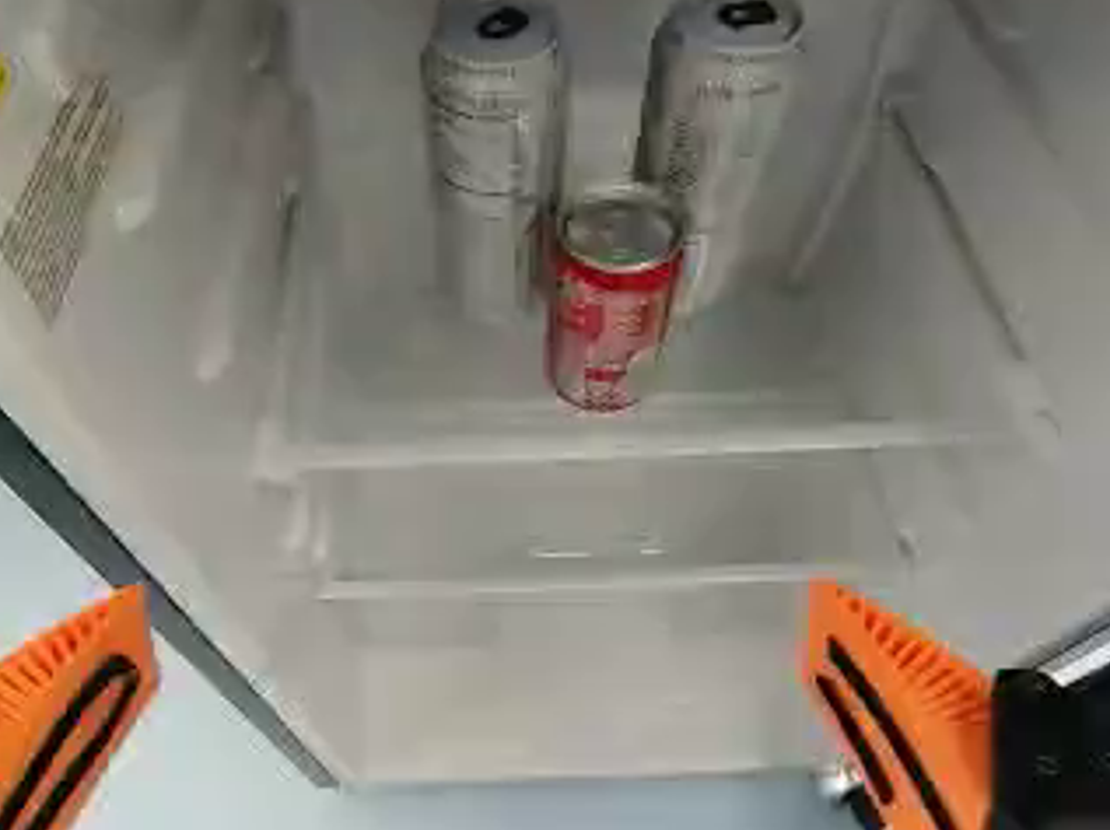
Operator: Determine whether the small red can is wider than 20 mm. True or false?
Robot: True.
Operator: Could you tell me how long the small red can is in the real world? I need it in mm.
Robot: 107 mm.
